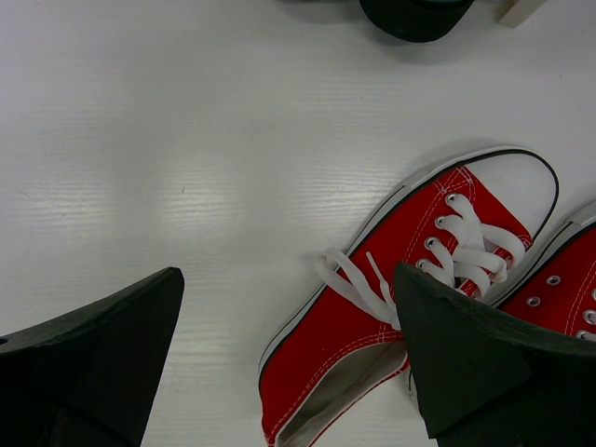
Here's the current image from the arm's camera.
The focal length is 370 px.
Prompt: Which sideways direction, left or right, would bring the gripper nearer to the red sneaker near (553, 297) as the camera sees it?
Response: right

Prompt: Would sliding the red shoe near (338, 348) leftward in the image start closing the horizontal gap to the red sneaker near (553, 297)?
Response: no

